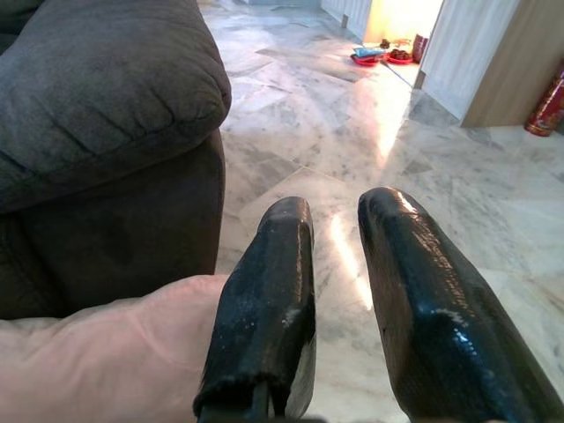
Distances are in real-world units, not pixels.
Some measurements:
The point at (355, 319) from the point at (195, 233), distance? Answer: ~475 millimeters
The point at (322, 156) from the point at (508, 39), distance? Answer: ~814 millimeters
The point at (187, 312) from the point at (121, 48), distance? Answer: ~273 millimeters
The point at (322, 156) — depth? Answer: I'd say 1239 millimeters.
Could you estimate how far the point at (187, 312) is from the camera? Answer: Roughly 392 millimeters from the viewpoint.
In this picture, how far from the camera is the point at (508, 39)? Answer: Its depth is about 1285 millimeters.
What's the depth to the point at (195, 233)? Answer: Roughly 447 millimeters from the viewpoint.
